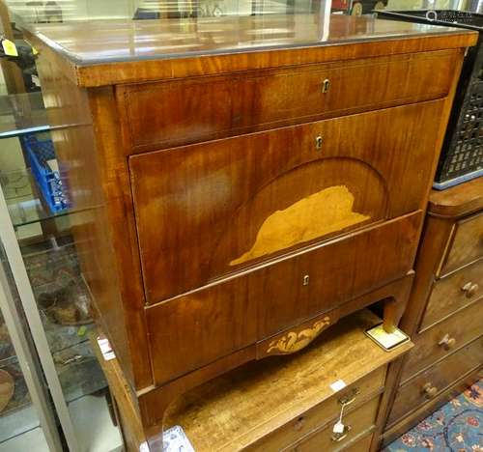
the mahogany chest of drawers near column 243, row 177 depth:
1.496 m
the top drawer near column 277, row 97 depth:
1.445 m
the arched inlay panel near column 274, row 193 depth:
1.575 m
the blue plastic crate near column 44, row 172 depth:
2.094 m
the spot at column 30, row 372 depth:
2.084 m
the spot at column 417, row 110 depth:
1.699 m
